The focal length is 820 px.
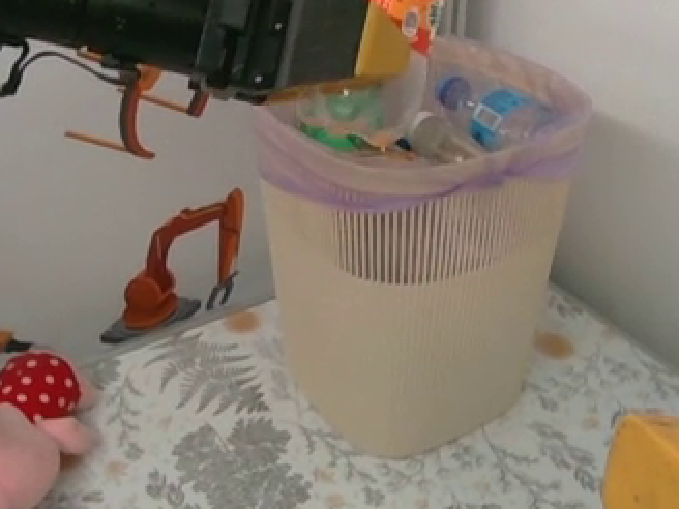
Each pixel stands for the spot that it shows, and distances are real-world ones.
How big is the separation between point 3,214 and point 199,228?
0.23m

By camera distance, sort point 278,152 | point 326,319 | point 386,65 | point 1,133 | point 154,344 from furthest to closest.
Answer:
point 154,344 → point 1,133 → point 326,319 → point 278,152 → point 386,65

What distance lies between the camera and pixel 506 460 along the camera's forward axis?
2.462ft

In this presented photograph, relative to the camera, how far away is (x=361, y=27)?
364 millimetres

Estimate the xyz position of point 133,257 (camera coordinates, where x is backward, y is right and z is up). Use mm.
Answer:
(-907, -231, -3)

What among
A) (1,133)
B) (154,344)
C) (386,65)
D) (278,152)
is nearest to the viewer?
(386,65)

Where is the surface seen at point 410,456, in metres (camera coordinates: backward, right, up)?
(-0.751, 0.062, -0.177)

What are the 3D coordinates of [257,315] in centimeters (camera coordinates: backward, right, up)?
(-91.6, -9.2, -6.6)

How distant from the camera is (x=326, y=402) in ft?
2.52

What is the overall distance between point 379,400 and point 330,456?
82 mm

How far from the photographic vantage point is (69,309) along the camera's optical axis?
0.89 m

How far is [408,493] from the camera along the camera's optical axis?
28.29 inches

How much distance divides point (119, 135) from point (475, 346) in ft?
1.35

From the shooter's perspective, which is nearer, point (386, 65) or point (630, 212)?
point (386, 65)

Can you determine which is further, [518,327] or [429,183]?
[518,327]

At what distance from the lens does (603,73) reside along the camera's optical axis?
0.87 meters

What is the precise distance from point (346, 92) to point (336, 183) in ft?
0.48

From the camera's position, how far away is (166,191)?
2.912 ft

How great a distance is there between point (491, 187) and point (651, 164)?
0.33 m

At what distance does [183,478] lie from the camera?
72.6 centimetres

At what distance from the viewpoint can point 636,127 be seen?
2.795 ft

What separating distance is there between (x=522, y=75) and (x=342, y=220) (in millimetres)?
242
